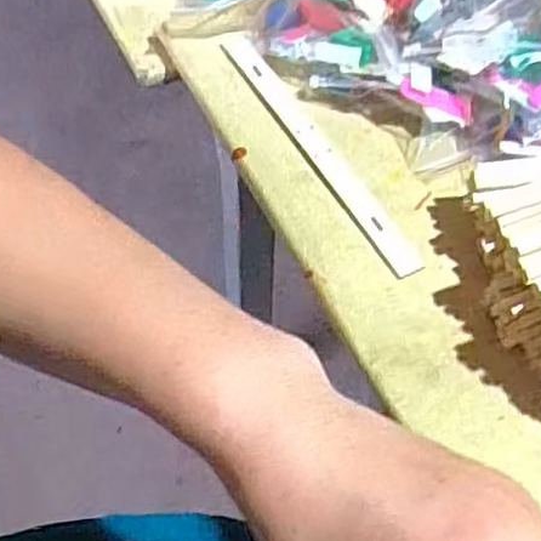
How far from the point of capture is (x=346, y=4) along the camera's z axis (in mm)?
498

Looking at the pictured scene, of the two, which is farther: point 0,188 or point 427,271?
point 427,271

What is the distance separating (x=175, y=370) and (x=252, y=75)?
0.878 feet

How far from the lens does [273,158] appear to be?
1.463 ft

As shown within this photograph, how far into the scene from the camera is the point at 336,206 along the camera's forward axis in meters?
0.429

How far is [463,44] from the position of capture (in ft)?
1.509

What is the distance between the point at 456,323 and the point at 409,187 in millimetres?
89

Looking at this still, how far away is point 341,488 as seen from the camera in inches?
9.12

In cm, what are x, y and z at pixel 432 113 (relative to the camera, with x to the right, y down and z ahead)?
(9.0, -8.7, 45.5)

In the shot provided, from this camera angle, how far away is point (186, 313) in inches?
11.17

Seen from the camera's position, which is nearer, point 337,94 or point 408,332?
point 408,332

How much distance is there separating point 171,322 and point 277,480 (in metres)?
0.071

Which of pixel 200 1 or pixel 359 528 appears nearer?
pixel 359 528

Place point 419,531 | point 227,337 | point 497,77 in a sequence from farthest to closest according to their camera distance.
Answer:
point 497,77 → point 227,337 → point 419,531

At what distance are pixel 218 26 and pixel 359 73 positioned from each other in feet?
0.337

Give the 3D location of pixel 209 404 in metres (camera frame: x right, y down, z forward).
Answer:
(-0.020, 0.044, 0.258)

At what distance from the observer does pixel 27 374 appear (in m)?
1.202

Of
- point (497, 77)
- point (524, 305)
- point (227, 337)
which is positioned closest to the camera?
point (227, 337)

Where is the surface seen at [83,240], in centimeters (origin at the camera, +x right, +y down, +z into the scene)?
(-7.0, -1.1, 30.2)

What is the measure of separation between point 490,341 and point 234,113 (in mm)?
196

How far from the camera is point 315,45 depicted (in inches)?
18.60

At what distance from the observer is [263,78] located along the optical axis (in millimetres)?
484

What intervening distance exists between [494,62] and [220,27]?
169 mm
